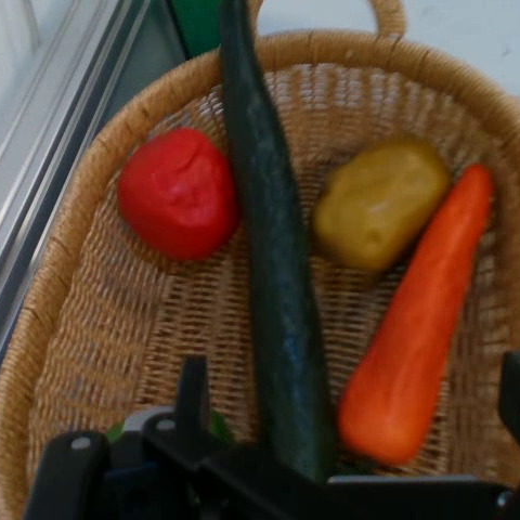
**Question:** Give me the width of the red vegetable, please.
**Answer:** Approx. 0.068 meters

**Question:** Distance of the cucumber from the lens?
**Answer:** Approx. 0.337 meters

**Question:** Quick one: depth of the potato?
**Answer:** Approx. 0.349 meters

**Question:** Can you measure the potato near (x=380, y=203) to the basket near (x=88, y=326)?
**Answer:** Approx. 0.177 meters

